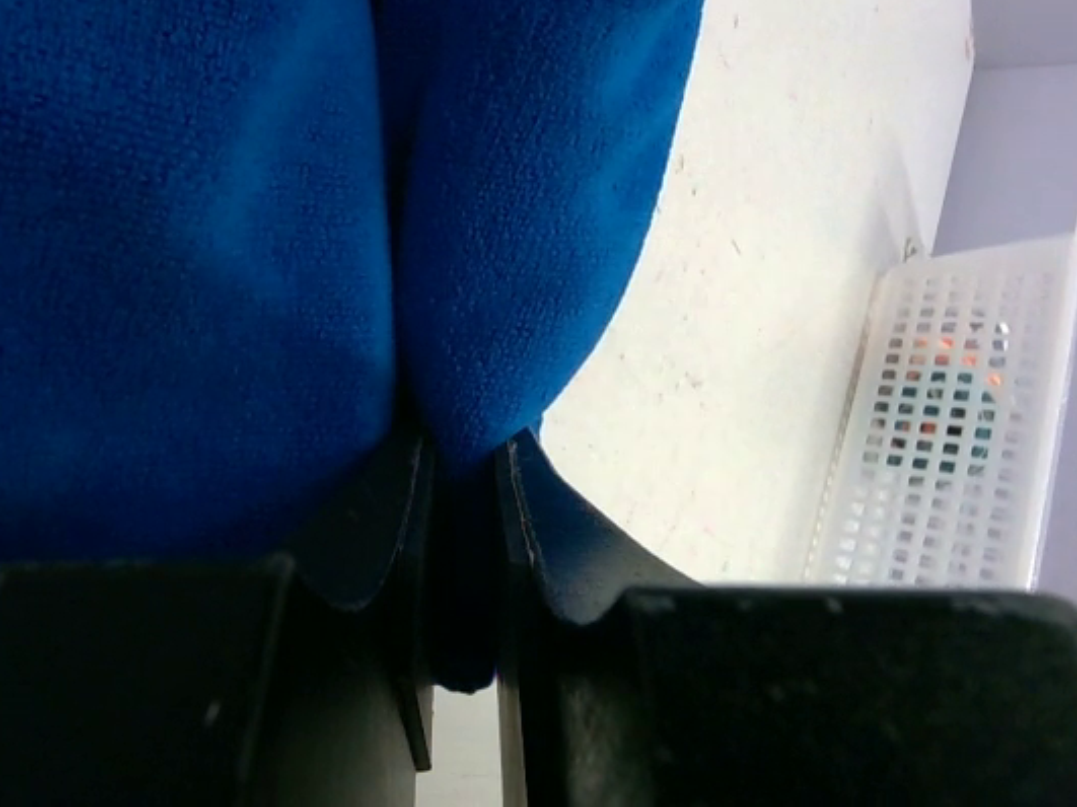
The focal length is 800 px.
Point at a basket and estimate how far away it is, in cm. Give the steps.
Location: (936, 501)
Opposite edges: (858, 380), (1061, 416)
Size in pixels = √((1061 - 858)² + (416 - 380)²) = 206 px
True size ≈ 10.7 cm
Distance = focal length × true size / size in pixels = 800 × 10.7 / 206 = 41.6 cm
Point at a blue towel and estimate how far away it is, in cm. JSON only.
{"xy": [224, 142], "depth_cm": 9.8}
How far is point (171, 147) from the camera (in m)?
0.09
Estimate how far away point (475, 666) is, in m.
0.12
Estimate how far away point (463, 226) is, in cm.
11.8
